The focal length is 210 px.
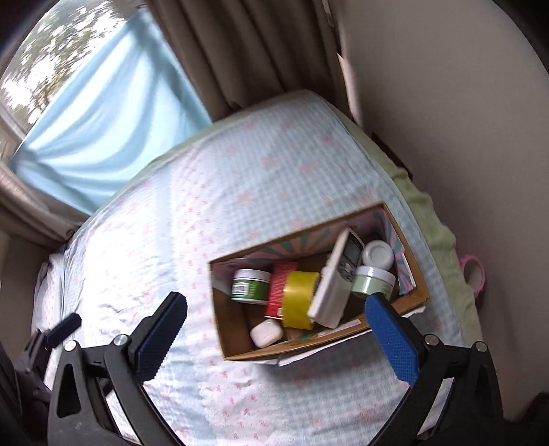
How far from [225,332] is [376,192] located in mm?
397

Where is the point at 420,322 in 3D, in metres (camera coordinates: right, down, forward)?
(0.256, 0.156, 0.281)

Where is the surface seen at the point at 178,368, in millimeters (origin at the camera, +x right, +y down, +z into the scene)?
(-226, 315, 382)

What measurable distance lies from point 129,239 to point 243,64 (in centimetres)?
74.6

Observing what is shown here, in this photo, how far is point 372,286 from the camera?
28.2 centimetres

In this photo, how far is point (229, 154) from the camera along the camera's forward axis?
0.596m

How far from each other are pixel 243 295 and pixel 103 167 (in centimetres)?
114.2

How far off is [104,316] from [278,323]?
0.632m

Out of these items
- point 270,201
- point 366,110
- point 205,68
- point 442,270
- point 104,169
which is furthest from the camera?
point 104,169

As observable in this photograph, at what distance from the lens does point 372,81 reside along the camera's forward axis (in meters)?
0.510

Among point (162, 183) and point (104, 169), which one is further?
point (104, 169)

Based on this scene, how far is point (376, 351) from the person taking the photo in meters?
0.287

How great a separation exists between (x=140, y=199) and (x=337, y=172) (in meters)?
0.681

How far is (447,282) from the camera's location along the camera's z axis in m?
0.294

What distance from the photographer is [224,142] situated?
2.055ft

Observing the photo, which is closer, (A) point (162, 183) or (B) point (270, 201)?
(B) point (270, 201)

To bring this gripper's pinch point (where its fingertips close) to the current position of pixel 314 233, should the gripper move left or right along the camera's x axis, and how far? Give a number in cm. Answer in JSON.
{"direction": "right", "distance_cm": 6.1}

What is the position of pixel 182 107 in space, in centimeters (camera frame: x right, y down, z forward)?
(-43.8, -60.0, 79.8)

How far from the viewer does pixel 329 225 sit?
31.7 cm

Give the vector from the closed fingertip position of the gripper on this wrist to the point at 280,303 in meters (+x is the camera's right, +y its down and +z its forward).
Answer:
(0.008, 0.081, 0.213)

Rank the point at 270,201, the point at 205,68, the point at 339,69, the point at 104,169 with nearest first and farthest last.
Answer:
1. the point at 270,201
2. the point at 205,68
3. the point at 339,69
4. the point at 104,169

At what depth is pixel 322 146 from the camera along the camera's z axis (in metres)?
0.505

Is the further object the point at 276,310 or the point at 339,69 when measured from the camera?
the point at 339,69

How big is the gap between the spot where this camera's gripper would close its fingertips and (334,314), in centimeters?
19.5

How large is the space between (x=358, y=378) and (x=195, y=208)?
21.82 inches

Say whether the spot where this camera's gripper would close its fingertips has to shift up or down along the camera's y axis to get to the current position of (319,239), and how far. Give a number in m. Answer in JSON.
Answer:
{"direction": "up", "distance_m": 0.027}

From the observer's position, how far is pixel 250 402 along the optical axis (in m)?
0.311
